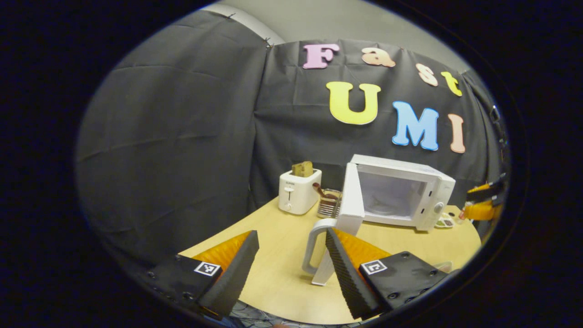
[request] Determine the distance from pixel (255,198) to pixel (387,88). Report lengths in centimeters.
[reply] 131.7 cm
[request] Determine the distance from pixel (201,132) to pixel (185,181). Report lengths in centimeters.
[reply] 28.1 cm
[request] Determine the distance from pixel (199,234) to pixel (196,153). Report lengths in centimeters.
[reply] 51.4 cm
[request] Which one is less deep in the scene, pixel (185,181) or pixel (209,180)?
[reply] Pixel (185,181)
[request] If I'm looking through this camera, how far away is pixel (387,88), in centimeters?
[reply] 67.7 cm
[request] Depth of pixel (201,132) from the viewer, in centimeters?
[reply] 60.1 cm
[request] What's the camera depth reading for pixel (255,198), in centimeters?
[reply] 106.7 cm
